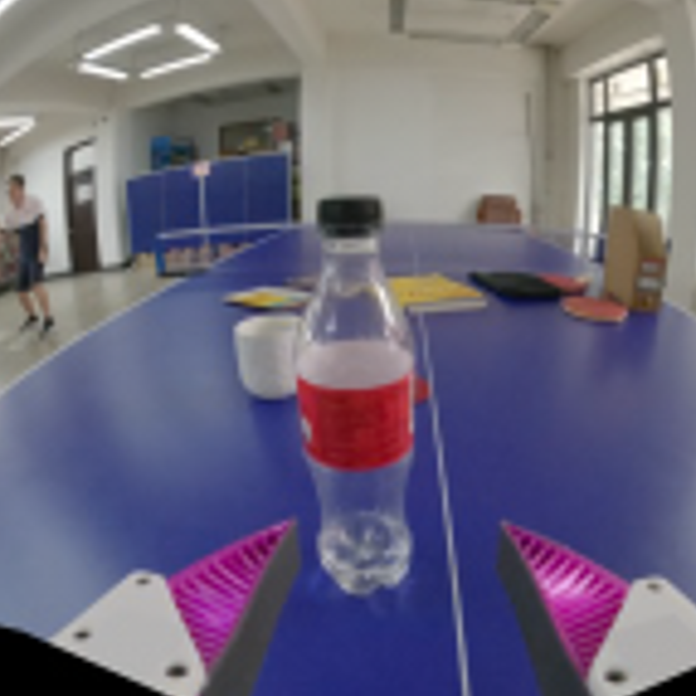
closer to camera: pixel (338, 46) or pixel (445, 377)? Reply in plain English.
Pixel (445, 377) is in front.
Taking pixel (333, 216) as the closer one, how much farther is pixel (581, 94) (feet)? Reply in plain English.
by 14.8 feet
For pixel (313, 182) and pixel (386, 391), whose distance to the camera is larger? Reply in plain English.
Pixel (313, 182) is the more distant one.
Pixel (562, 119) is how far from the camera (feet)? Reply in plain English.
I'd say 17.8 feet.
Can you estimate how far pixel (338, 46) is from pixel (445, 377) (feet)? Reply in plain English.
roughly 22.4 feet
